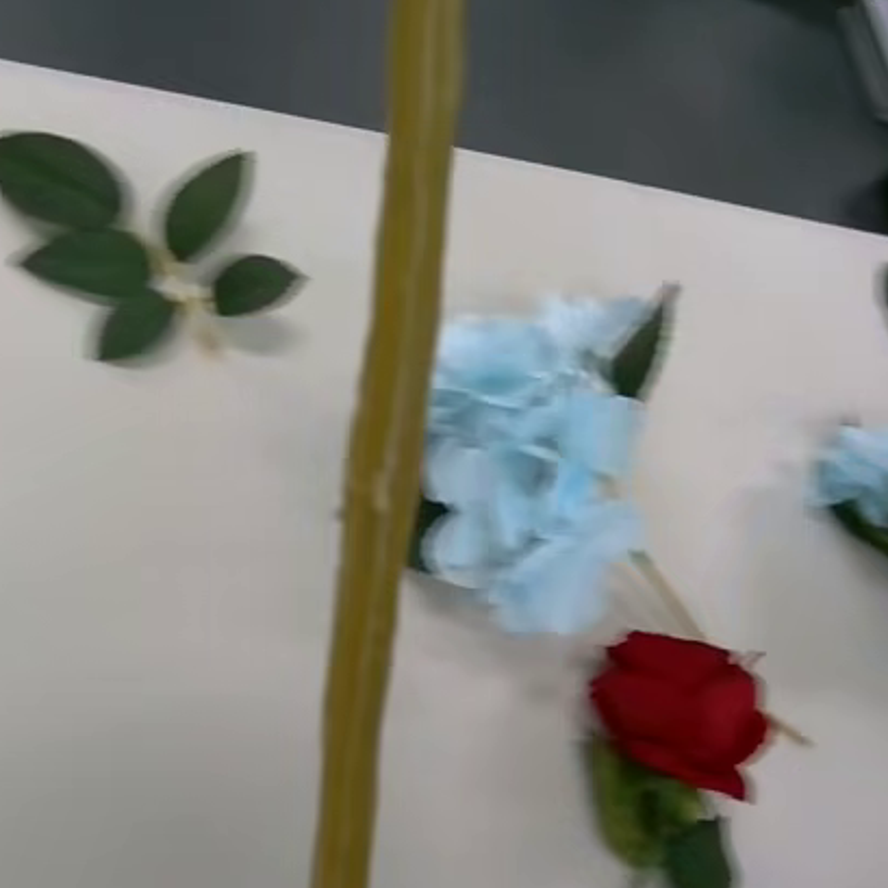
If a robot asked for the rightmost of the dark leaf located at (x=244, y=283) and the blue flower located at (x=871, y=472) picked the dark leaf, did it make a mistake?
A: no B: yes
B: yes
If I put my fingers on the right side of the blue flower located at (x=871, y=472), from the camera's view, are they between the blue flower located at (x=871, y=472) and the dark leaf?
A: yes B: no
B: no
